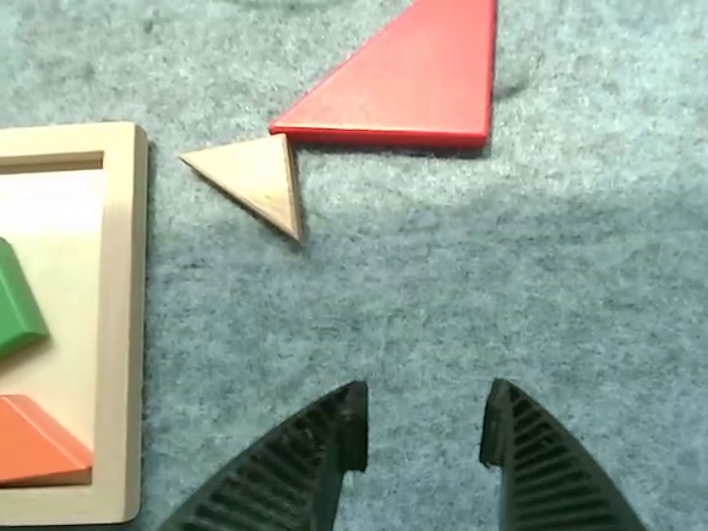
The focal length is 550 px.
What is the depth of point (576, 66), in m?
0.179
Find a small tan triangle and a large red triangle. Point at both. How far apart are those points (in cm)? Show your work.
Small tan triangle: at (251, 170), depth ≈ 16.8 cm
Large red triangle: at (414, 88), depth ≈ 17.1 cm
Offset in the image plane ≈ 5.6 cm
Depth offset = 17.1 − 16.8 = 0.3 cm
Total distance = √(offset in the image plane² + depth offset²) = √(5.6² + 0.3²) = 5.6 cm
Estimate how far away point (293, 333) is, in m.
0.170
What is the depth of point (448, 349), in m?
0.167
